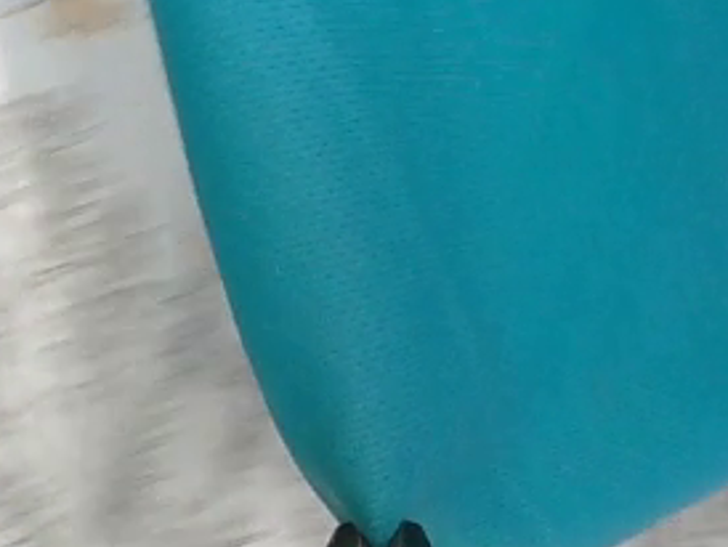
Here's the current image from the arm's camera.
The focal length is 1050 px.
From pixel x=458, y=54, how far is pixel x=83, y=296?
1) 1.9 inches
2) 4.1 inches
2)
Depth to pixel x=73, y=41, please.
1) 16.2 inches
2) 9.8 inches
2)
please estimate depth for pixel x=458, y=54
1) 1.9 inches
2) 4.0 inches
3) 8.8 inches
4) 19.0 inches
3)
Give me the depth of pixel x=182, y=306.
1) 9.8 inches
2) 5.6 inches
3) 17.3 inches
1)
Roughly how far is pixel x=551, y=304 from pixel x=516, y=216 in the actual scene, in inches?
0.8 inches
What depth would a depth sensor at the camera report for pixel x=38, y=444?
1) 16.7 inches
2) 47.7 inches
3) 28.2 inches
4) 9.9 inches
4)
